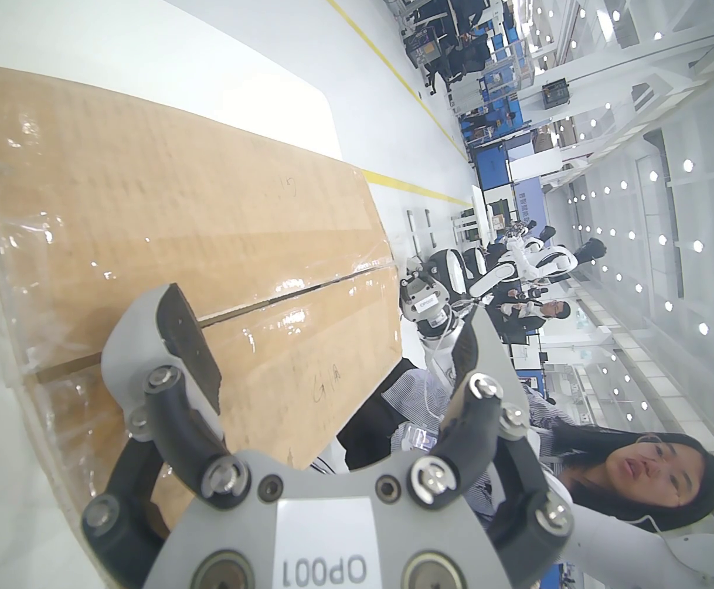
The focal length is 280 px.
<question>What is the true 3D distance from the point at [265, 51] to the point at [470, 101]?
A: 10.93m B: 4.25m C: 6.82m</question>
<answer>C: 6.82m</answer>
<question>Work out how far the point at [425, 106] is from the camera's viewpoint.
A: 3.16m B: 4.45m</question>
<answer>B: 4.45m</answer>
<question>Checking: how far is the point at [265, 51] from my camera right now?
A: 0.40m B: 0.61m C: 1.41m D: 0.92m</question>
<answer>C: 1.41m</answer>
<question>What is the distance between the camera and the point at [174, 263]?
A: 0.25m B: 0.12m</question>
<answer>B: 0.12m</answer>
